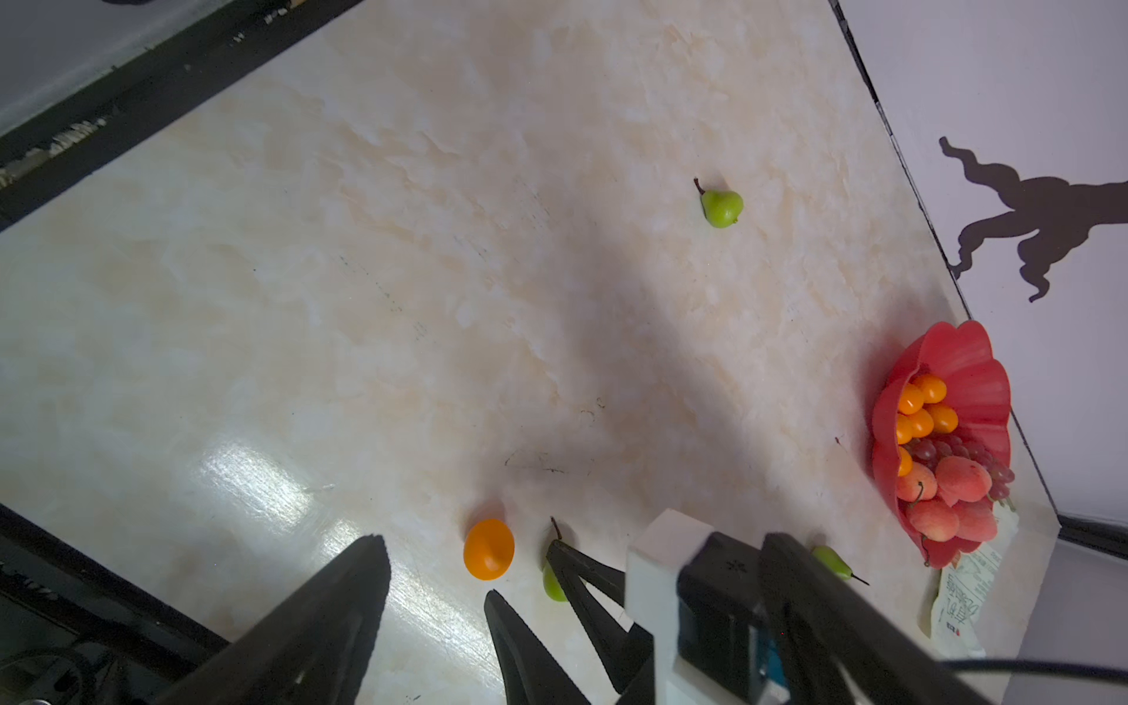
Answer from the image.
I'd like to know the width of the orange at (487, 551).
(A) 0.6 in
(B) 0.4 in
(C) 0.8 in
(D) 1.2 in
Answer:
D
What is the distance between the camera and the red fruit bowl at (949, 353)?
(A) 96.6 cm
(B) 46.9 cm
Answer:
B
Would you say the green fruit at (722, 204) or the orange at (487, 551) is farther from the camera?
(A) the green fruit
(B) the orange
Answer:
A
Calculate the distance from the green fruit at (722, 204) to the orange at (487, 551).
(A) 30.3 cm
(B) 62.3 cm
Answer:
A
